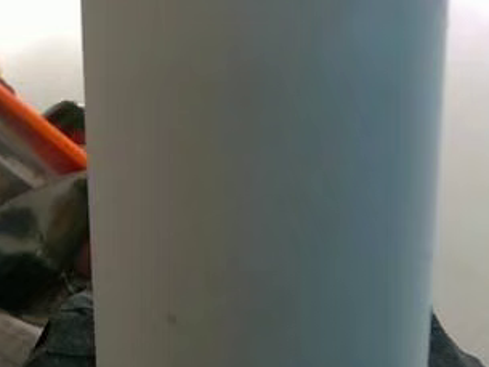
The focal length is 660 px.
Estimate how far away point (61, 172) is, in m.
1.07
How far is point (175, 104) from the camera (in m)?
0.06
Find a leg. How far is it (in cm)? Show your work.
Pixel: (265, 215)
Edges: (93, 230), (433, 230)
Size in the image = 433 - 93 = 340 px
Actual size ≈ 3.1 cm
Depth = focal length * actual size / size in the image = 660 * 3.1 / 340 = 6.0 cm
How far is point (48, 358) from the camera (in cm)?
7.3
